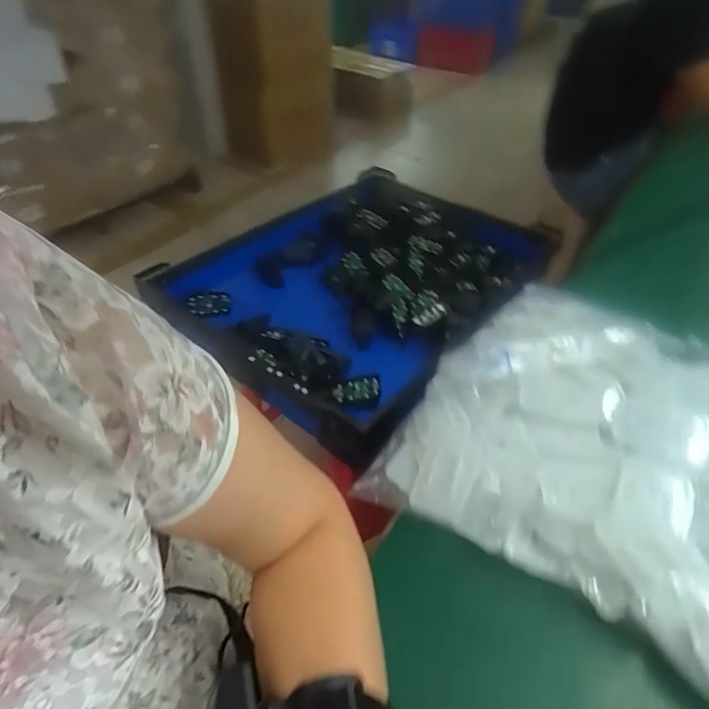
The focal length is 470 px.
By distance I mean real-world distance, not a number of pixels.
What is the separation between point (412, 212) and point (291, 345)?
39.5 cm

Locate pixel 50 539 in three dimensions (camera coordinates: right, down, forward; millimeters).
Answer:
(-110, 67, 170)

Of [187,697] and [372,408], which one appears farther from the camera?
[372,408]

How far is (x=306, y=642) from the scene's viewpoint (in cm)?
25.1

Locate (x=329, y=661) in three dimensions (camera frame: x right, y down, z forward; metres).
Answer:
(-0.013, 0.161, 0.246)

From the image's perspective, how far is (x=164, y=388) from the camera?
0.21m

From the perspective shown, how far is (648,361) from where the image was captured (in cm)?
41.0

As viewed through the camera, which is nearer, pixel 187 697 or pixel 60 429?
pixel 60 429

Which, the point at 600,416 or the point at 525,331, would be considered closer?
the point at 600,416

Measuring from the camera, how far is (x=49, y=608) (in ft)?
0.62

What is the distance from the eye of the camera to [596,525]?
12.44 inches

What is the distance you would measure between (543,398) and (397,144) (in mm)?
2034

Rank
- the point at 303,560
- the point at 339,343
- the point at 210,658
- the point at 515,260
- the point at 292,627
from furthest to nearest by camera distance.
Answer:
1. the point at 515,260
2. the point at 339,343
3. the point at 210,658
4. the point at 303,560
5. the point at 292,627

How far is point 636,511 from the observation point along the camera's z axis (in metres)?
0.32

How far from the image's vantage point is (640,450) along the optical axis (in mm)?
359

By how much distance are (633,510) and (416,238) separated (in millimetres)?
624

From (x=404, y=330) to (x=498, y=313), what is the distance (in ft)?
0.91

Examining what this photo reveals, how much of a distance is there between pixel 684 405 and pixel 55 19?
4.589 feet

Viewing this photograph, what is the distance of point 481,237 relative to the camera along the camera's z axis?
87.4 centimetres

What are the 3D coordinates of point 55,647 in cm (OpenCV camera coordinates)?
(-12.5, 12.2, 19.6)

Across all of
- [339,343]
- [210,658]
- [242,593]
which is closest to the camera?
[210,658]

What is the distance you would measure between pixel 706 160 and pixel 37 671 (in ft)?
3.86

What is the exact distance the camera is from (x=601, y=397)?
0.39 m
